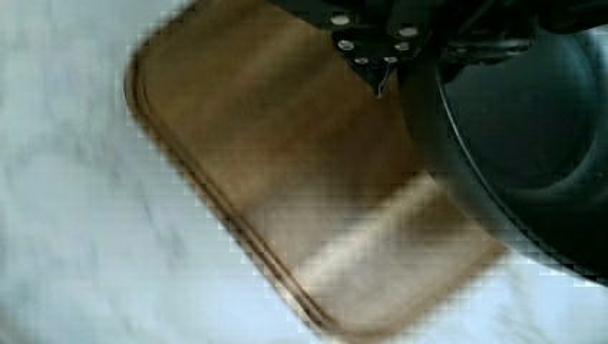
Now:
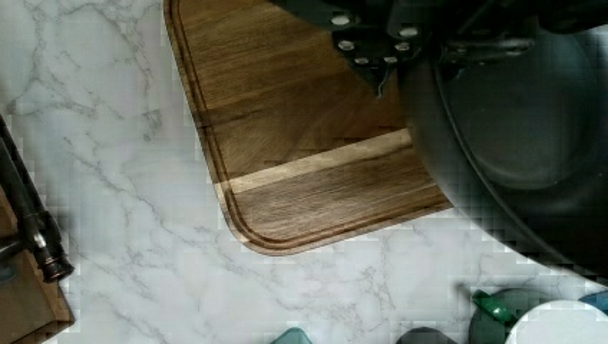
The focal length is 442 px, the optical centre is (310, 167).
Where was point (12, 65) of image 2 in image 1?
out of view
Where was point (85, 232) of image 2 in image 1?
out of view
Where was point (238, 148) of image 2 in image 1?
[292, 239]
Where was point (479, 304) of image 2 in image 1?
out of view
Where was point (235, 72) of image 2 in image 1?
[249, 148]
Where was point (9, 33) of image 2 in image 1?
out of view
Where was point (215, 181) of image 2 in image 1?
[283, 289]
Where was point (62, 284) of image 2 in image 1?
out of view
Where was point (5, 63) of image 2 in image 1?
out of view
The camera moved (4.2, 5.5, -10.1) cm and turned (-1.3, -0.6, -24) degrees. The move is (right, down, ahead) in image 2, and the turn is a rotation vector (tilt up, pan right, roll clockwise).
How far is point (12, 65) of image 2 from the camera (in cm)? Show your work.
Match in image 1: out of view, so can't triangulate
Estimated depth ~ 44.5 cm
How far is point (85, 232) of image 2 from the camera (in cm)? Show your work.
Match in image 1: out of view, so can't triangulate
Estimated depth ~ 44.4 cm
